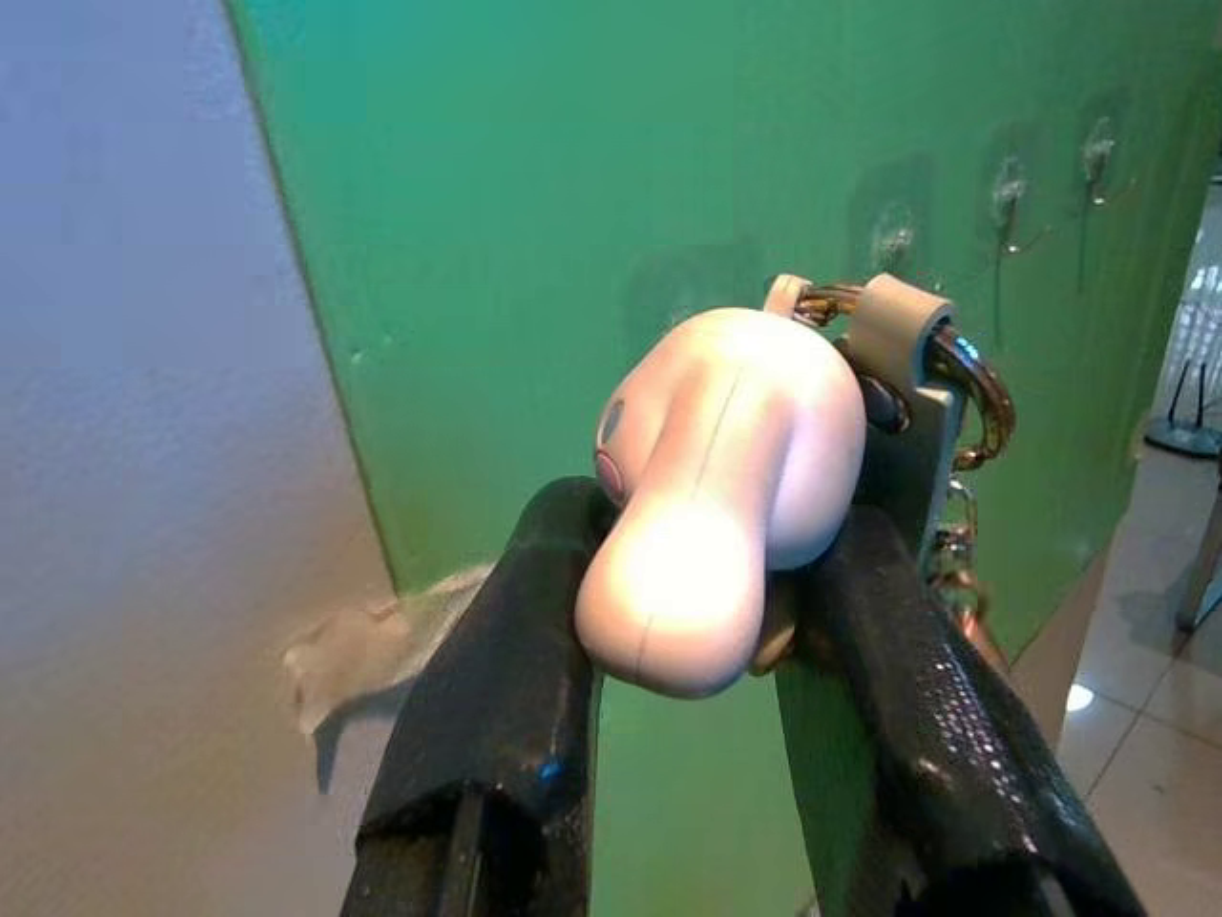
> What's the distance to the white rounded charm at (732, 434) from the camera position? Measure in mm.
69 millimetres
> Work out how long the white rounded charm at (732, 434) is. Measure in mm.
36 millimetres
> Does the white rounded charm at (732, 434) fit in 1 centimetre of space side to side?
no
